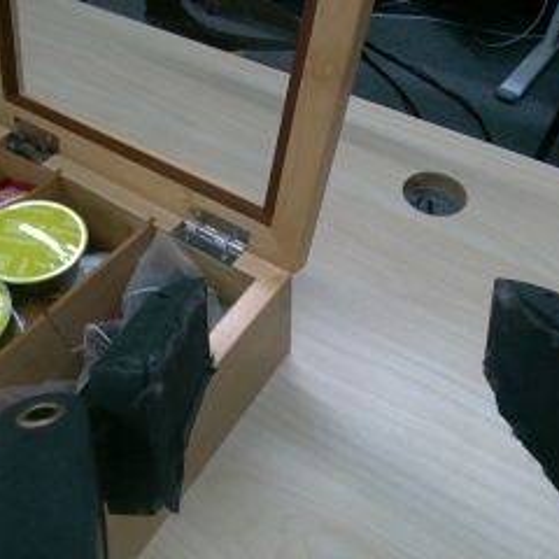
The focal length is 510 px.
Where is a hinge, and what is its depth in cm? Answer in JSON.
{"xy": [208, 231], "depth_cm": 26.0}
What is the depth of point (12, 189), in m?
0.30
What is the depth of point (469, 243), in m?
0.36
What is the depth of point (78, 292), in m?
0.24
